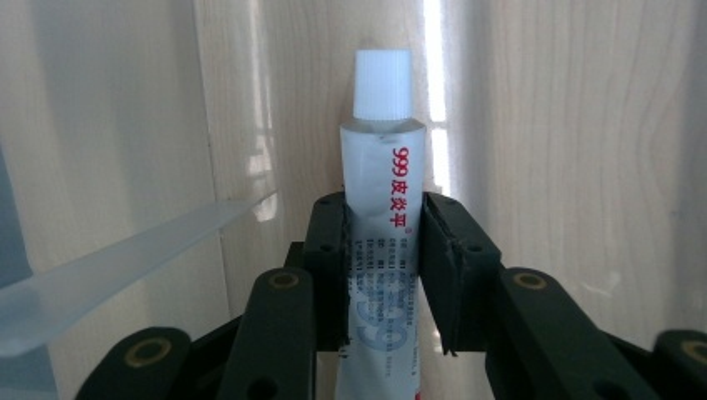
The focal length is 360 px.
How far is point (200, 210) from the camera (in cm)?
12.8
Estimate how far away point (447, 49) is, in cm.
11.8
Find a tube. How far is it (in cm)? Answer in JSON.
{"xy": [381, 135], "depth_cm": 8.5}
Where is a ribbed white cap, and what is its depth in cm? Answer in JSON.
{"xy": [384, 82], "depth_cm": 8.5}
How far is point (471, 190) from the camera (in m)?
0.126
